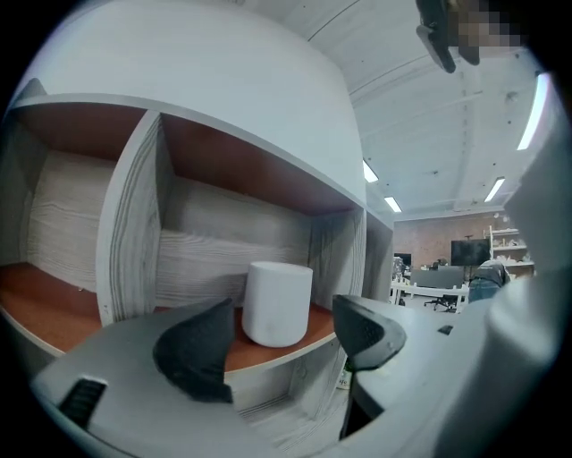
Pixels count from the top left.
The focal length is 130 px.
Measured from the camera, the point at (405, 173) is 2.188 meters away.
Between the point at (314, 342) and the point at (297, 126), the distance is 0.479 meters.
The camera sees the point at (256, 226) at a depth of 0.249 meters.
